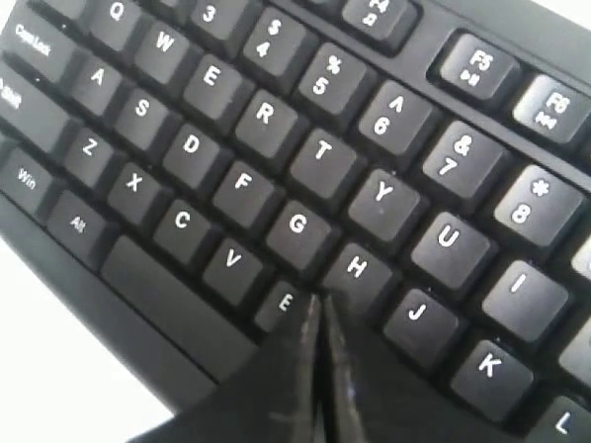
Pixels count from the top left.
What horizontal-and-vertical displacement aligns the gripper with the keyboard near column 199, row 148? 3.4 cm left and 4.4 cm up.
